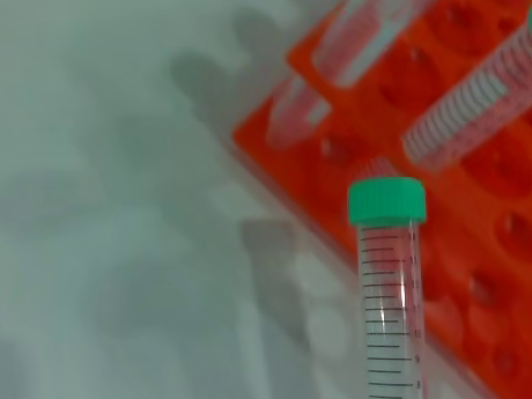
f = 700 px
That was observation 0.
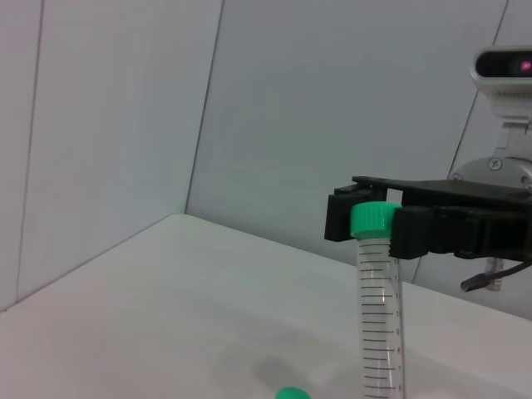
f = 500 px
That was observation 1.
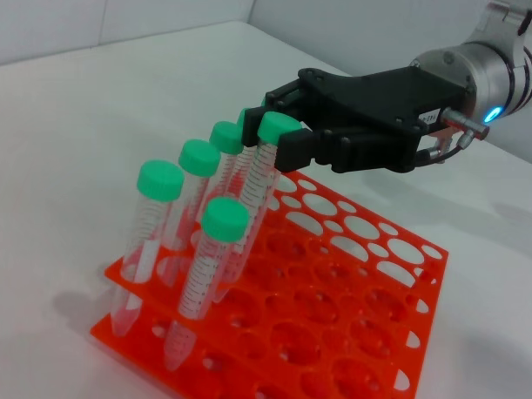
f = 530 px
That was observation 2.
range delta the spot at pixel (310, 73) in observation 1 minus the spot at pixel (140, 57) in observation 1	19.0 centimeters.
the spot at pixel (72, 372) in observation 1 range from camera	42.5 centimeters.
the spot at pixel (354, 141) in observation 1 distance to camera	76.1 centimeters.
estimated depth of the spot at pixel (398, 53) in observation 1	71.9 centimeters.
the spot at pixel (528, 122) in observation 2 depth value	84.8 centimeters.
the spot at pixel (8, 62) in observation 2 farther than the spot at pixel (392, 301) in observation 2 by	16.4 centimeters.
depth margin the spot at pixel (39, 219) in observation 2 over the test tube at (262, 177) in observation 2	7.7 centimeters.
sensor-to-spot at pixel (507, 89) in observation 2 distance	36.0 centimeters.
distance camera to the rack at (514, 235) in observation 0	21.1 centimeters.
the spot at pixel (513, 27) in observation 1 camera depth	67.8 centimeters.
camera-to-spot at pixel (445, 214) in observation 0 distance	20.6 centimeters.
